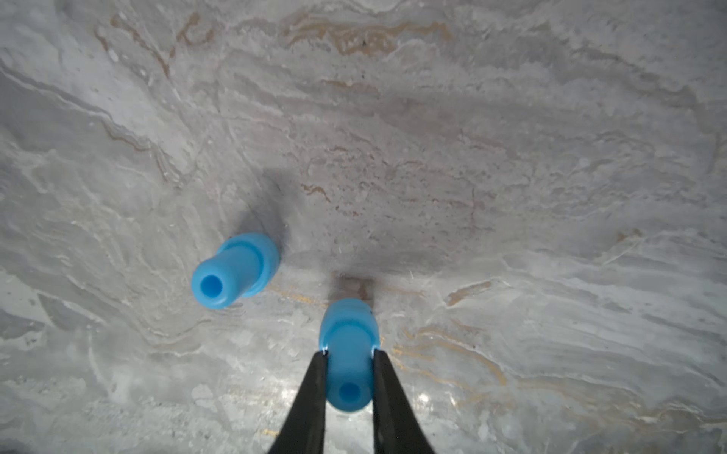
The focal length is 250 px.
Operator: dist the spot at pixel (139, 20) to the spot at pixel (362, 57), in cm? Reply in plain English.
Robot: Straight-line distance, the spot at pixel (139, 20) to the spot at pixel (362, 57): 10.7 cm.
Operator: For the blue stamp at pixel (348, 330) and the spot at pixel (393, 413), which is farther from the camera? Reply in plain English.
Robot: Comparing the blue stamp at pixel (348, 330) with the spot at pixel (393, 413), the object at greater depth is the blue stamp at pixel (348, 330).
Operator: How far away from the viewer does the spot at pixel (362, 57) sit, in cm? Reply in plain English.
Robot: The distance from the camera to the spot at pixel (362, 57) is 11.9 cm.
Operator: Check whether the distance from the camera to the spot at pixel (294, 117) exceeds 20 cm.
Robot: No.
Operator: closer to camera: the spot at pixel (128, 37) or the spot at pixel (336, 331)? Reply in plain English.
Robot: When the spot at pixel (128, 37) and the spot at pixel (336, 331) are compared by distance to the camera, the closer is the spot at pixel (336, 331).
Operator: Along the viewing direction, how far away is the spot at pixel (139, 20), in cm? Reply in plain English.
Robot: The range from the camera to the spot at pixel (139, 20) is 12.1 cm.
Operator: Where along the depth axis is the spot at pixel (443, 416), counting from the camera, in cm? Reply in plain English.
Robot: In this image, the depth of the spot at pixel (443, 416) is roughly 13.4 cm.
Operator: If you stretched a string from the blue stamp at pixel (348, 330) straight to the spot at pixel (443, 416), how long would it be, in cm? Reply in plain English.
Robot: The distance separating the blue stamp at pixel (348, 330) and the spot at pixel (443, 416) is roughly 8.3 cm.
